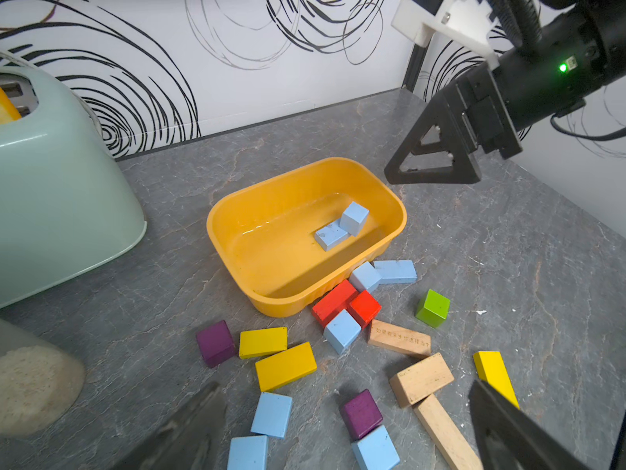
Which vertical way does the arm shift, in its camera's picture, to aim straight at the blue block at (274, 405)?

Down.

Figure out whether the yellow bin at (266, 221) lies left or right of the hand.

Left.

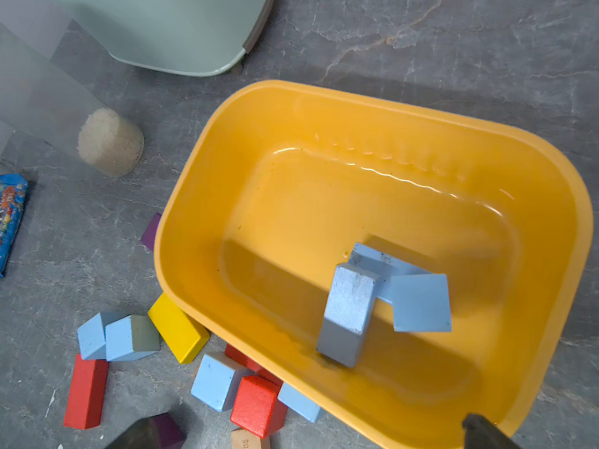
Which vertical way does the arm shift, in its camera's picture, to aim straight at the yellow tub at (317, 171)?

Up.

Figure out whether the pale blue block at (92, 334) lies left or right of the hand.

Left.

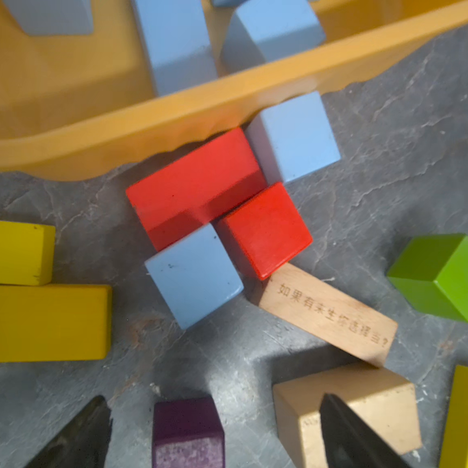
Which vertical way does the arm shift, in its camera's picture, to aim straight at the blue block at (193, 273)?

Up.

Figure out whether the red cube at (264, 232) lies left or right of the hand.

Right.

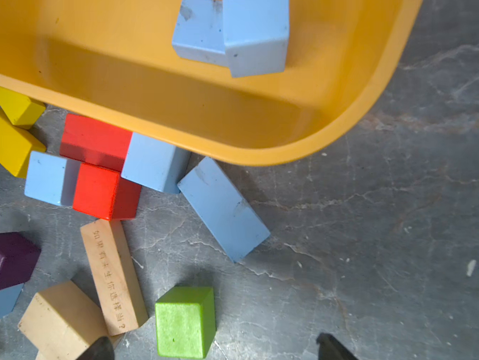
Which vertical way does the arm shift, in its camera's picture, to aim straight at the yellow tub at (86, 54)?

Up.

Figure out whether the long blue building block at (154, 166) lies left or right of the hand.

Left.

